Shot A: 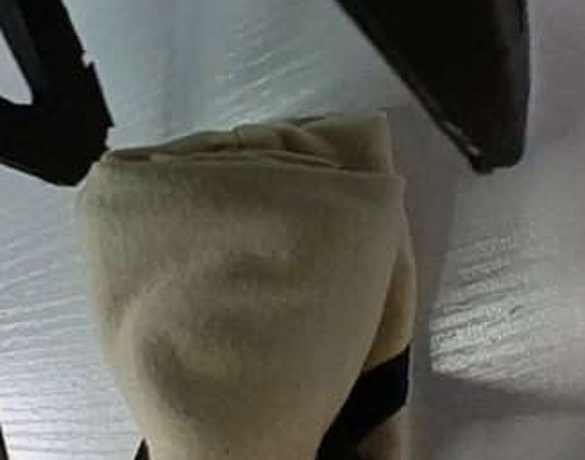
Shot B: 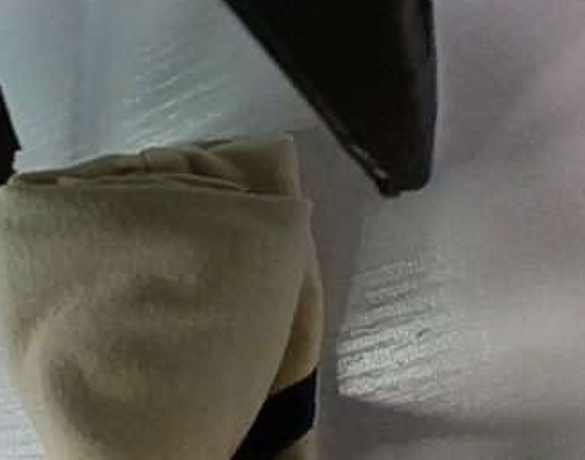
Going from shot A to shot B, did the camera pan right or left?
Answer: Right
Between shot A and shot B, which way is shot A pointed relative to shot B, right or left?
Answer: Left
